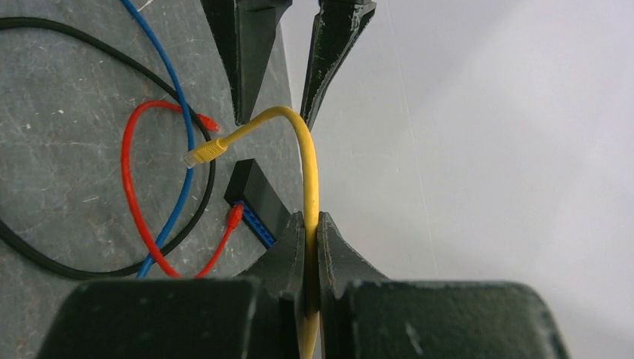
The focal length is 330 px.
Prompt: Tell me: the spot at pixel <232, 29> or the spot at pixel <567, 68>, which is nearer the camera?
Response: the spot at pixel <232, 29>

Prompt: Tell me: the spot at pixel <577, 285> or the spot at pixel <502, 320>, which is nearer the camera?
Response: the spot at pixel <502, 320>

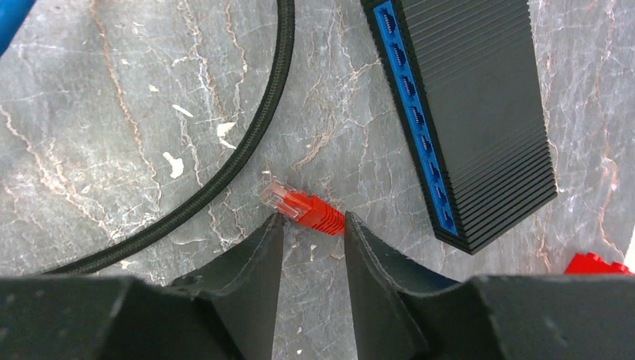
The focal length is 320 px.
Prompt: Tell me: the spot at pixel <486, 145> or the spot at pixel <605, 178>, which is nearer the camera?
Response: the spot at pixel <486, 145>

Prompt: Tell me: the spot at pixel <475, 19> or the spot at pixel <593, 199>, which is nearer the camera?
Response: the spot at pixel <475, 19>

